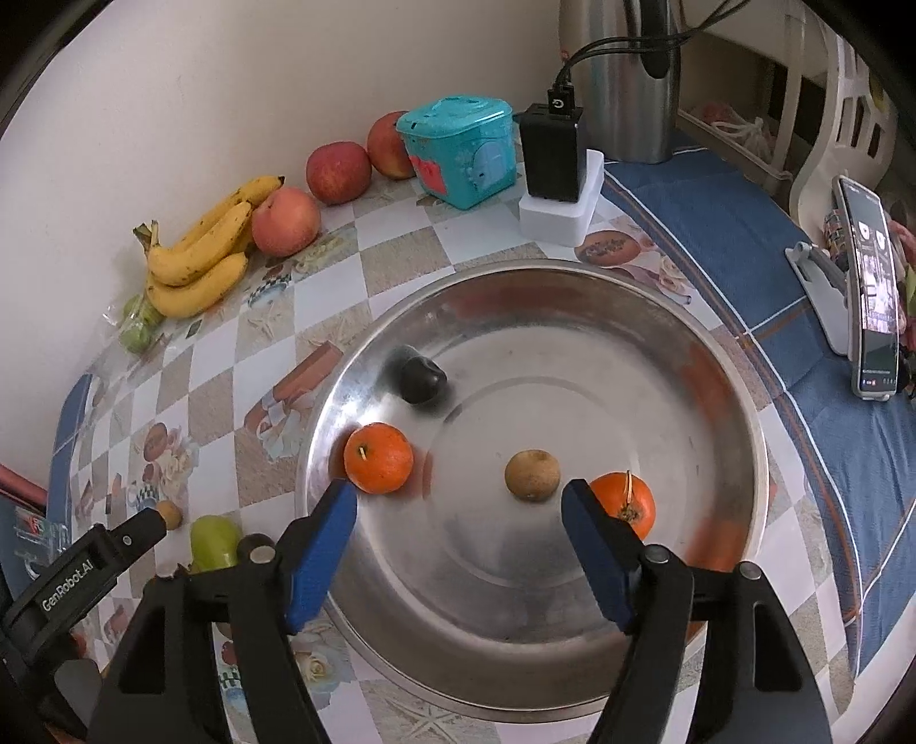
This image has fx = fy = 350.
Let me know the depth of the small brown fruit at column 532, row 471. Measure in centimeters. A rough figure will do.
Approximately 15 cm.
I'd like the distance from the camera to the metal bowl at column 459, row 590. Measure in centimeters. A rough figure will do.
16 cm or so.
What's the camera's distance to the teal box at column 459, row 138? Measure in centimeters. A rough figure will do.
21 cm or so.
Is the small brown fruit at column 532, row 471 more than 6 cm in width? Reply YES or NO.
NO
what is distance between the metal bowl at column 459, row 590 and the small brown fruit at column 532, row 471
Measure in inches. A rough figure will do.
I'd say 3 in.
